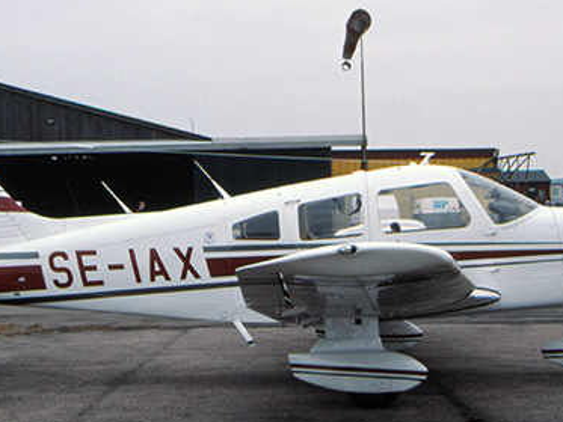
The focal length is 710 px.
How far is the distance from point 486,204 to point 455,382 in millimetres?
1652

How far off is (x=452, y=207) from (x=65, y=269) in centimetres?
361

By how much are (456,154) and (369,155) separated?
5405mm

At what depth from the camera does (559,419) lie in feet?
17.1

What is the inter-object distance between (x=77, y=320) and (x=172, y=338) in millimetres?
2384

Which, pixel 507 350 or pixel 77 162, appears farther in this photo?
pixel 77 162

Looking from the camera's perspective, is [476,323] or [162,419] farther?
[476,323]

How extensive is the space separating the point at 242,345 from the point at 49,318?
4051mm

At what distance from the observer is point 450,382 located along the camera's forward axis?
21.3ft

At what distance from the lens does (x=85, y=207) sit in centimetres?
2832

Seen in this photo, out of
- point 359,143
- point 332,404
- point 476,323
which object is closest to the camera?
point 332,404

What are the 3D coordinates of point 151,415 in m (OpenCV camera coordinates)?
(-1.03, 1.63, 5.55)

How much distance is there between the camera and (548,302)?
20.7 feet

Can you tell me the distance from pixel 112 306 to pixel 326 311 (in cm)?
208

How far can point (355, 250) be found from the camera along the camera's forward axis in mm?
4624

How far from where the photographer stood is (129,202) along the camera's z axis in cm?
2788

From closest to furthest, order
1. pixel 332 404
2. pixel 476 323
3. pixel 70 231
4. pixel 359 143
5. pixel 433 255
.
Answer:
pixel 433 255 → pixel 332 404 → pixel 70 231 → pixel 476 323 → pixel 359 143

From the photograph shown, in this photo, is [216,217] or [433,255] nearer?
[433,255]

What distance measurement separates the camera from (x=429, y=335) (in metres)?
8.92

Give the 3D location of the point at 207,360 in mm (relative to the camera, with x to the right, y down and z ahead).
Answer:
(-807, 1638, 7637)

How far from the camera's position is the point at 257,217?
253 inches

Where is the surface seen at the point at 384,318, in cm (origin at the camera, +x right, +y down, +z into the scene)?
(90, 95, 620)

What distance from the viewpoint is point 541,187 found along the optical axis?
150 feet
